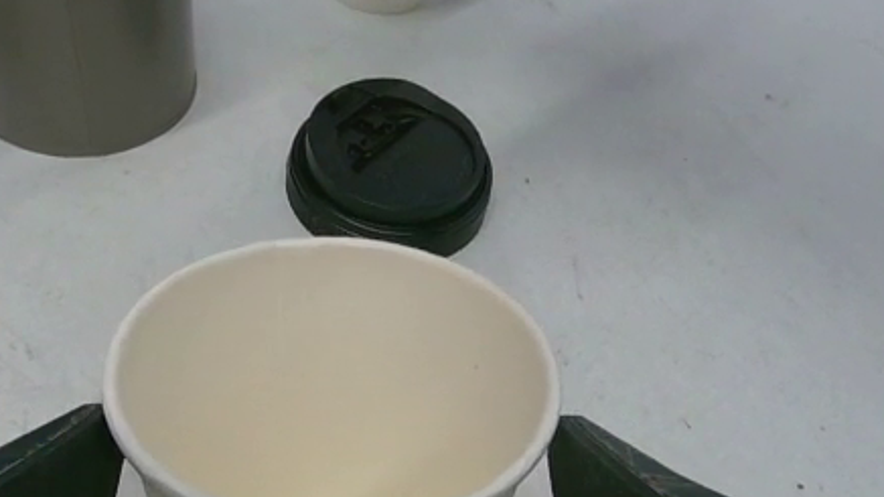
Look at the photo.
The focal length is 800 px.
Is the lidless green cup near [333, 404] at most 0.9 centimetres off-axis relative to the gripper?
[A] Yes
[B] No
B
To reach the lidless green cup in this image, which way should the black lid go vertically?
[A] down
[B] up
A
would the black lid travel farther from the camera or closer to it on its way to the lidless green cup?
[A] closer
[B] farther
A
